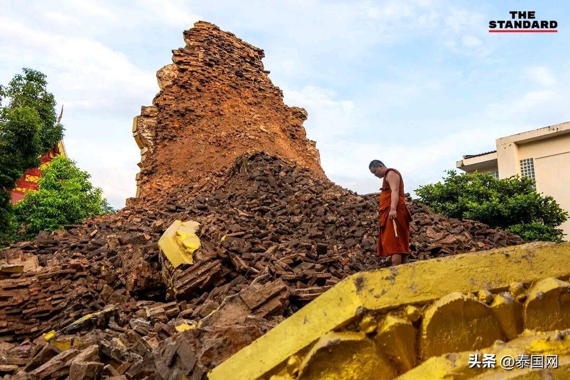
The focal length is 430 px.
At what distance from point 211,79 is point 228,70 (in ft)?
2.83

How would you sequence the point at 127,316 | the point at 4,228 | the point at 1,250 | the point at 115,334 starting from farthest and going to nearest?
1. the point at 4,228
2. the point at 1,250
3. the point at 127,316
4. the point at 115,334

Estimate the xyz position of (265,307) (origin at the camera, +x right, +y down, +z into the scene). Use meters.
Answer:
(-0.17, 1.04, 3.81)

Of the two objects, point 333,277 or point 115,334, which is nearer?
point 115,334

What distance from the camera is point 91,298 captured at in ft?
21.0

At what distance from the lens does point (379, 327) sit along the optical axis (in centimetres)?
149

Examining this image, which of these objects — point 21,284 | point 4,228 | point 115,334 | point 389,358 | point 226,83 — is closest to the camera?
point 389,358

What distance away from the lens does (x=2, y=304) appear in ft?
21.2

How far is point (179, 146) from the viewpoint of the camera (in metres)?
14.4

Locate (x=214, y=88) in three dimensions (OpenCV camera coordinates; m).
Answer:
(-2.59, -3.70, 15.70)

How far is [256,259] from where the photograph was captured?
6.15m

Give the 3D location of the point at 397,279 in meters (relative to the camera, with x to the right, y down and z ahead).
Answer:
(0.41, 0.32, 1.56)

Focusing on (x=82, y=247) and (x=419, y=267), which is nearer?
(x=419, y=267)

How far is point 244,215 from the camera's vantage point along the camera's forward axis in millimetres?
8211

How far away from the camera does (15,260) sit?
8555 mm

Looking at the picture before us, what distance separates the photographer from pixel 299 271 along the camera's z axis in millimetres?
5641

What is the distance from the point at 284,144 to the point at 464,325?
13.8 meters

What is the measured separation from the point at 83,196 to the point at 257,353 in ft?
68.8

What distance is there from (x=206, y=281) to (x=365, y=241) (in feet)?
9.84

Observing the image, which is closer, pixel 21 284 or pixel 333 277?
pixel 333 277

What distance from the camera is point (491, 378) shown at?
1.35 metres

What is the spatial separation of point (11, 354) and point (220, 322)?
2.00m

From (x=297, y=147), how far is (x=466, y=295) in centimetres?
1495
